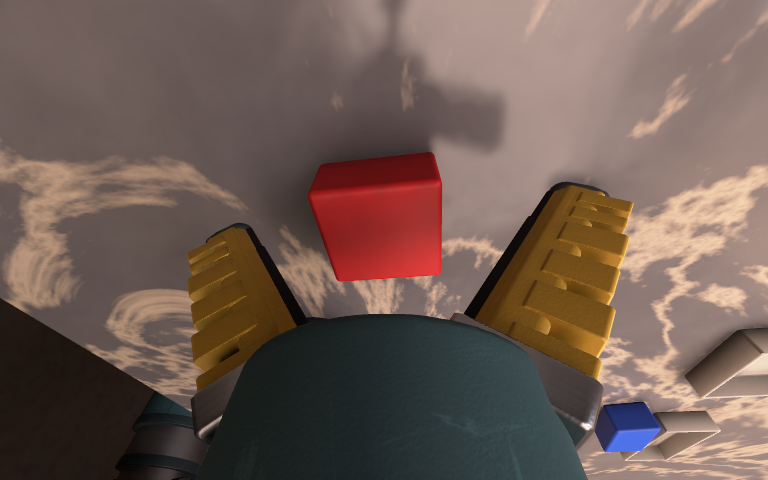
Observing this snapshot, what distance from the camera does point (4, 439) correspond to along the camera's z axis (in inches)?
49.55

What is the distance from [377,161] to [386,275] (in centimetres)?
6.1

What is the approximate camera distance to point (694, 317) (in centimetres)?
22.8

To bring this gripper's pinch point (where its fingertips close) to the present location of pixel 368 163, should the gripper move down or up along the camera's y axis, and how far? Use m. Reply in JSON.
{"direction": "up", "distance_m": 0.035}

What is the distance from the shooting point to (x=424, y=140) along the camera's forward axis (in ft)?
0.455

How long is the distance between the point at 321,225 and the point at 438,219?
55 mm

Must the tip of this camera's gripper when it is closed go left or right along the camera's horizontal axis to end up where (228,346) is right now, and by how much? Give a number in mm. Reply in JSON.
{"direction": "left", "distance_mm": 42}

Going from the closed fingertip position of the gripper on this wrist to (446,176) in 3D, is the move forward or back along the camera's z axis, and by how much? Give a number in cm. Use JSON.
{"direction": "forward", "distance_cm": 3.3}

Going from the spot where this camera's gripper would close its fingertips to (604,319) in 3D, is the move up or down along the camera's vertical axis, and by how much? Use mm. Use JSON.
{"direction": "down", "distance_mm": 18}

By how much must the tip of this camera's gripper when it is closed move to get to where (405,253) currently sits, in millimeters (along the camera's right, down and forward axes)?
(7, 9, 26)

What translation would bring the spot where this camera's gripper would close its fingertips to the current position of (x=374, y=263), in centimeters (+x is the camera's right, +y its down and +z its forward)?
(-0.9, 1.5, 3.2)

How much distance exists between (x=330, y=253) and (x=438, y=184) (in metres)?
0.065

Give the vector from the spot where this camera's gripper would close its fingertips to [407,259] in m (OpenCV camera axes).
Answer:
(0.008, 0.013, 0.029)

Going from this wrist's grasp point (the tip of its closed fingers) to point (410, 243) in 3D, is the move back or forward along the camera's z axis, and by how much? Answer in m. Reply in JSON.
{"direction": "forward", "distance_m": 0.022}

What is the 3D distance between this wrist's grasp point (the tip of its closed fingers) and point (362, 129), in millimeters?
56

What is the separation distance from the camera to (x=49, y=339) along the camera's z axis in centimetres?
144.5

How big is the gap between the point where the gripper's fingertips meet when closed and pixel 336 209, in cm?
3.0

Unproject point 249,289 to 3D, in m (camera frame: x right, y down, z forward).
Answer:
(-0.039, 0.014, 0.082)

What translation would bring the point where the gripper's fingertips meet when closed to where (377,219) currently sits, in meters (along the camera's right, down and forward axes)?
(-0.007, -0.007, 0.013)

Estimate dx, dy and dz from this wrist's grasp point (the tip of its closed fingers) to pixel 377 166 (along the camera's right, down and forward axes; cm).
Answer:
(-0.7, -3.3, 1.7)
